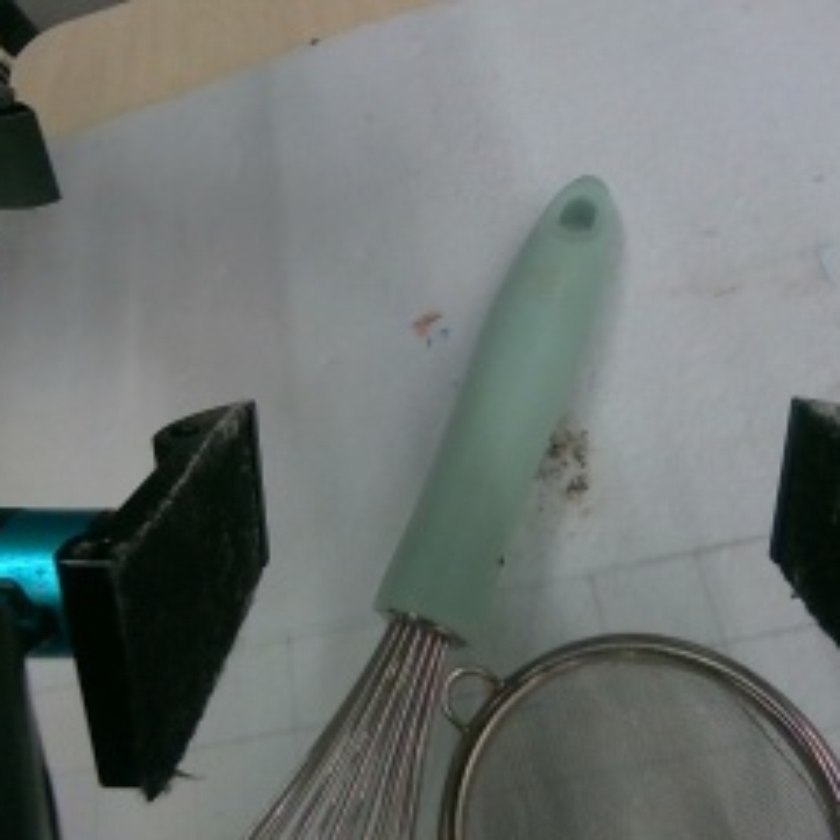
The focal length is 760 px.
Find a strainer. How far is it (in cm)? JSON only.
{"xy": [635, 743], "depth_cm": 15.4}
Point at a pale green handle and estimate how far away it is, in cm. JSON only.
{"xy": [439, 586], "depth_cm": 14.7}
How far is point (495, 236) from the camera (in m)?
0.219
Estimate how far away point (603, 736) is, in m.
0.156
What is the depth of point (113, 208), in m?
0.259
